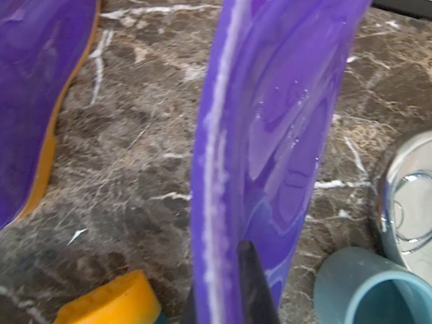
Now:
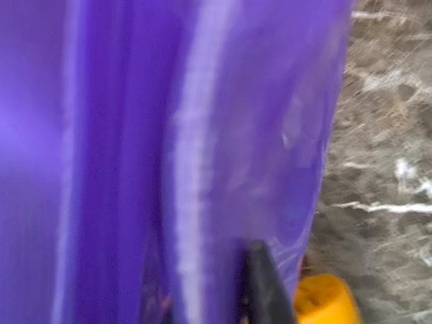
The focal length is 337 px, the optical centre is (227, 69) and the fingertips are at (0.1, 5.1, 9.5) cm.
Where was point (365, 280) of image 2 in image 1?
[183, 269]
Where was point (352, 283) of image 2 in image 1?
[168, 274]
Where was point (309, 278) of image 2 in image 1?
[120, 277]
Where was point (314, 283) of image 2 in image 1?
[118, 281]
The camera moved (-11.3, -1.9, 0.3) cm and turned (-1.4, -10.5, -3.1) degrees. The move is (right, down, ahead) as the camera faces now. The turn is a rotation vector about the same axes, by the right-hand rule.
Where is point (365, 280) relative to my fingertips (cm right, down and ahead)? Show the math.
Same point in image 1: (183, 269)
Lens distortion: small
With the camera's turn undone = (183, 269) rotated by (1.4, 10.5, 3.1) degrees = (235, 255)
Parallax in x = 235 - 365 = -130 px
Pixels from centre = 235 - 227 = 8 px
Depth = (focal length * move right - pixels from centre * move ahead) / parallax = (337 * (-11.3) - 8 * 0.3) / (-130) = (-3808.1 - 2.4) / (-130) = -3810.5 / (-130) = 29.3 cm
Right of the camera: about 12.0 cm
Down from the camera: about 17.1 cm
Offset = (right, down, depth) - fingertips = (12.0, 17.1, 29.3) - (0.1, 5.1, 9.5) = (11.9, 12.0, 19.8) cm
If I closed now, would that point be between the fingertips? no
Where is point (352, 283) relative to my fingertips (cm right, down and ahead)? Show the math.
Same point in image 1: (168, 274)
Lens distortion: small
With the camera's turn undone = (168, 274) rotated by (1.4, 10.5, 3.1) degrees = (220, 258)
Parallax in x = 220 - 352 = -132 px
Pixels from centre = 220 - 227 = -7 px
Depth = (focal length * move right - pixels from centre * move ahead) / parallax = (337 * (-11.3) - (-7) * 0.3) / (-132) = (-3808.1 - (-2.1)) / (-132) = -3806 / (-132) = 28.8 cm
Right of the camera: about 10.7 cm
Down from the camera: about 17.0 cm
Offset = (right, down, depth) - fingertips = (10.7, 17.0, 28.8) - (0.1, 5.1, 9.5) = (10.6, 11.9, 19.3) cm
If I closed now, would that point be between the fingertips? no
